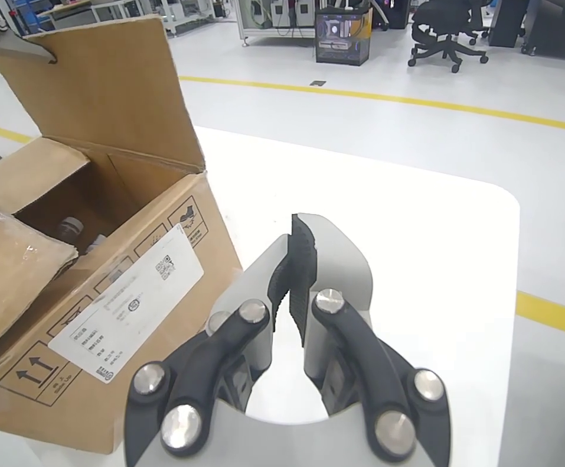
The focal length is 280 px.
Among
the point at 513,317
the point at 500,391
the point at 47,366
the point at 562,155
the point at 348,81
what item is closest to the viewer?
the point at 47,366

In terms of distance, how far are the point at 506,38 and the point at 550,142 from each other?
1965 mm

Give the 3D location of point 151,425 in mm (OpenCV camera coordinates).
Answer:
(-29, 42, 61)

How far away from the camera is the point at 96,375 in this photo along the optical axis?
0.226 meters

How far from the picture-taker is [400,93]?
2.126 meters

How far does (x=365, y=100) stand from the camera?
210.4 cm

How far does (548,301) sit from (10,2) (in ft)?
22.288

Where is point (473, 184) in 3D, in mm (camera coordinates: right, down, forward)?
(305, -80, 435)

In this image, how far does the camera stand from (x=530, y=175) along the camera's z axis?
133.4 centimetres

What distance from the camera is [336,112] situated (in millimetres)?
2017

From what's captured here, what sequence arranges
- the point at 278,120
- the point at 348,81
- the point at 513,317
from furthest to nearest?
the point at 348,81, the point at 278,120, the point at 513,317

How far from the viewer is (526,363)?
761 millimetres

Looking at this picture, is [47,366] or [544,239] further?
[544,239]

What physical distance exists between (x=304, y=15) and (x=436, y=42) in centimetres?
140.5

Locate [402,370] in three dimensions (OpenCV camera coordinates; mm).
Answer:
(31, 36, 71)

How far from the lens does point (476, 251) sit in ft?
1.157

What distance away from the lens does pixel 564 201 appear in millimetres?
1180

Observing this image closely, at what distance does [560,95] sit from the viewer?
1.872 m

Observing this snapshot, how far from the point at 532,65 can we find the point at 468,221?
308.5cm

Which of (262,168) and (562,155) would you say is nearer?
(262,168)

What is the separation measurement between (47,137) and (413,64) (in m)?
2.884

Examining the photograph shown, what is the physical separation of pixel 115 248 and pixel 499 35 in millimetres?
3919

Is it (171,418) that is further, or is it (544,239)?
(544,239)
